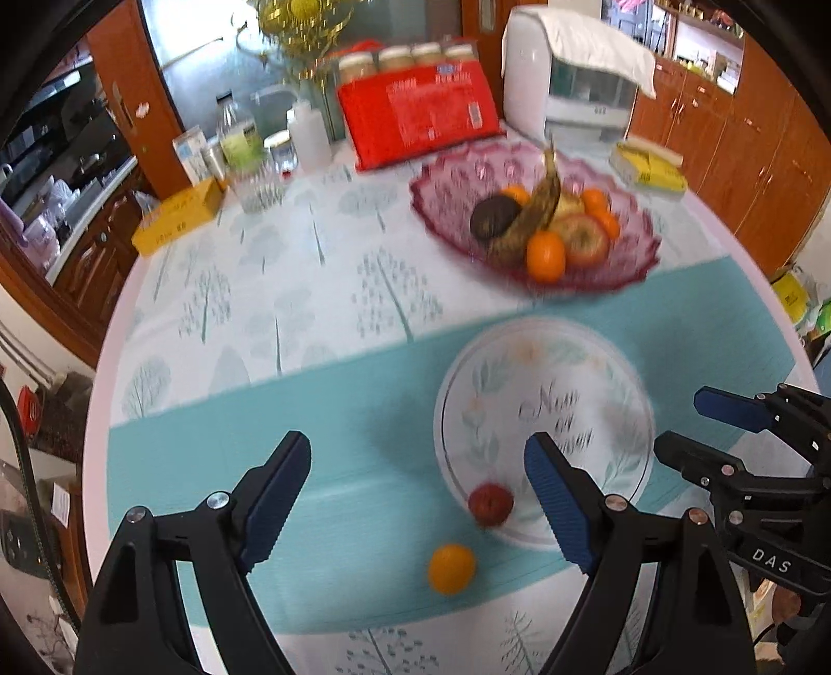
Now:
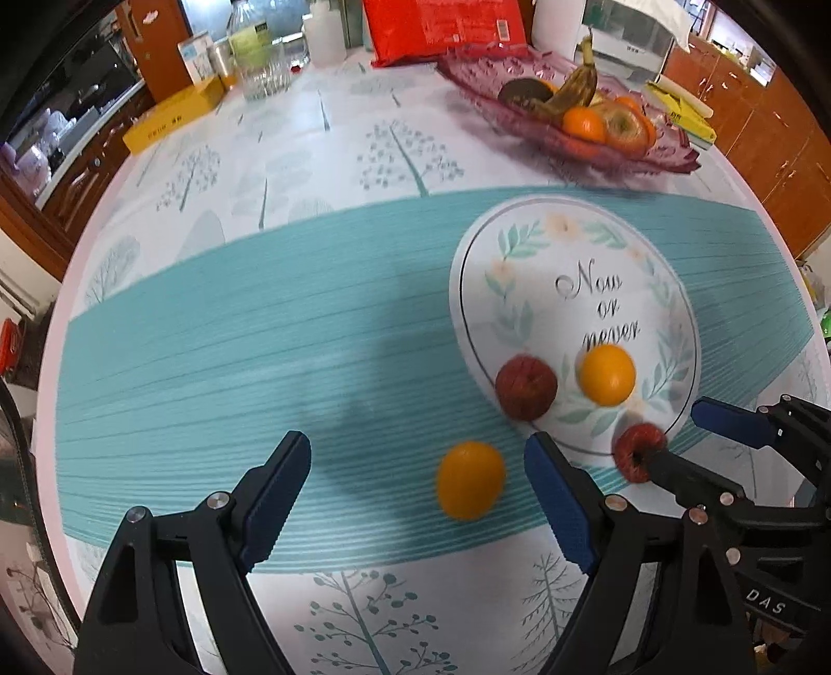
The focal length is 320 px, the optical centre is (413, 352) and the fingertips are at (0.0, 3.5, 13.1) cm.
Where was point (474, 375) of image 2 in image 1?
[453, 494]
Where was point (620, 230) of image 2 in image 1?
[582, 342]
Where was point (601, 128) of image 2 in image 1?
[561, 252]
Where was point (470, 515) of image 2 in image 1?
[455, 590]
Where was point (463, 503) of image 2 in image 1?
[448, 583]
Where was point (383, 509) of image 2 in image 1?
[392, 587]
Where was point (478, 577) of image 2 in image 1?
[465, 630]
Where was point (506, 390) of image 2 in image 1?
[473, 510]
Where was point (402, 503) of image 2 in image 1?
[404, 583]
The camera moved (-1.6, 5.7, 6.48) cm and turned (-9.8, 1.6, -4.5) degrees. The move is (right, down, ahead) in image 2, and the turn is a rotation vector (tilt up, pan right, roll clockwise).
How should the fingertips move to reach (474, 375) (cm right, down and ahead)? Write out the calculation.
Same point in image 1: (453, 494)
Lens distortion: too large to triangulate
Depth by eye ~ 17.2 cm
Right of the camera = (x - centre x) * depth / focal length = (474 - 413) * 17.2 / 320 = 3.3 cm
Down from the camera = (y - centre y) * depth / focal length = (375 - 352) * 17.2 / 320 = 1.2 cm
From the fingertips = (right, down, depth) - fingertips = (3.3, 1.2, 17.2) - (0.0, 3.5, 13.1) = (3.3, -2.3, 4.1) cm
Would the fingertips close on that exact spot? no
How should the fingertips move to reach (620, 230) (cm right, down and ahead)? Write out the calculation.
Same point in image 1: (582, 342)
Lens distortion: too large to triangulate
Depth by eye ~ 21.2 cm
Right of the camera ~ 17.4 cm
Down from the camera ~ -10.2 cm
From the fingertips = (right, down, depth) - fingertips = (17.4, -10.2, 21.2) - (0.0, 3.5, 13.1) = (17.4, -13.7, 8.1) cm
Would the fingertips close on that exact spot? no
